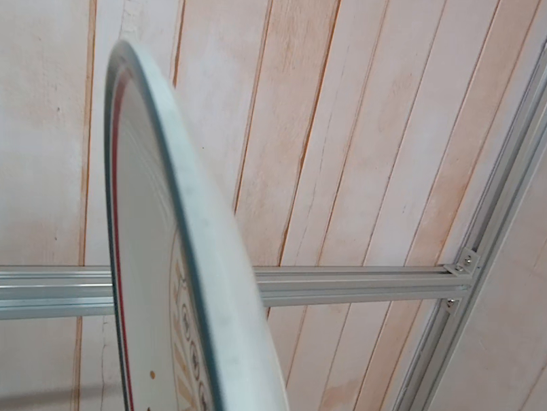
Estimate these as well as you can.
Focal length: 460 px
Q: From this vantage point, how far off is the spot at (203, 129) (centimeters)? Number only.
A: 43.8
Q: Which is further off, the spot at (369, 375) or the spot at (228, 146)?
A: spot at (369, 375)
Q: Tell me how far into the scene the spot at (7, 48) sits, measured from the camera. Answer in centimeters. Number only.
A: 36.0
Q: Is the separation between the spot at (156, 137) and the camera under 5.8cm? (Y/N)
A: N
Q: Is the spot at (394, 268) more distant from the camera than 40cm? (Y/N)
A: Y
